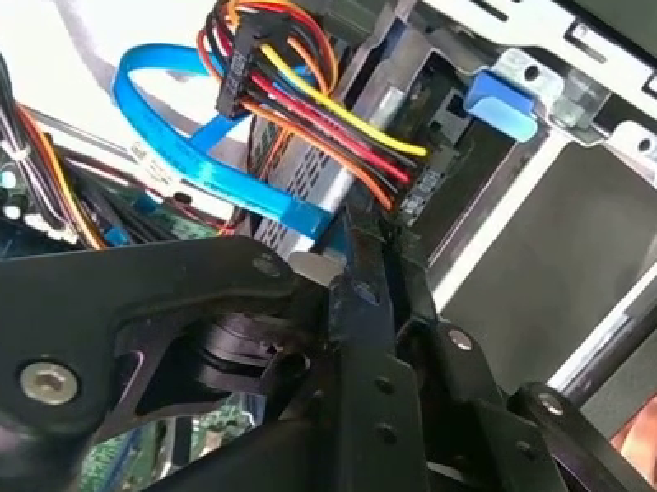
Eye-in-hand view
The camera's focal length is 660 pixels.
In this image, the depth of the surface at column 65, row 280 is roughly 8.7 centimetres.
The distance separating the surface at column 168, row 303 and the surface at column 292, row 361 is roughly 3.1 centimetres.
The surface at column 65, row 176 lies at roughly 23.9 centimetres from the camera.
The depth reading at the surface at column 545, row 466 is 9.2 centimetres.
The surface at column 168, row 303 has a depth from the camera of 9.4 centimetres.
